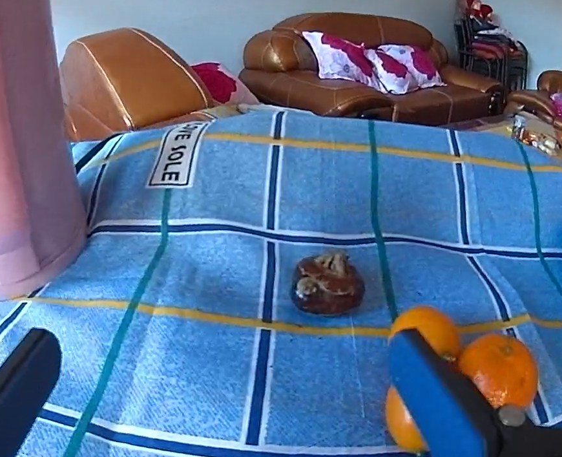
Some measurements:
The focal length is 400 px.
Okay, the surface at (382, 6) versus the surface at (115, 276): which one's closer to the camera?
I'd say the surface at (115, 276).
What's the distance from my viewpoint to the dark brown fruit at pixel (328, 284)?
Estimated at 8.7 inches.
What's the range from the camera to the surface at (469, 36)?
The surface at (469, 36) sits about 132.2 inches away.
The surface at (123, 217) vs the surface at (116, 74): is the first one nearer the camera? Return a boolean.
true
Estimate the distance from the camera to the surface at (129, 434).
It's 6.0 inches away.
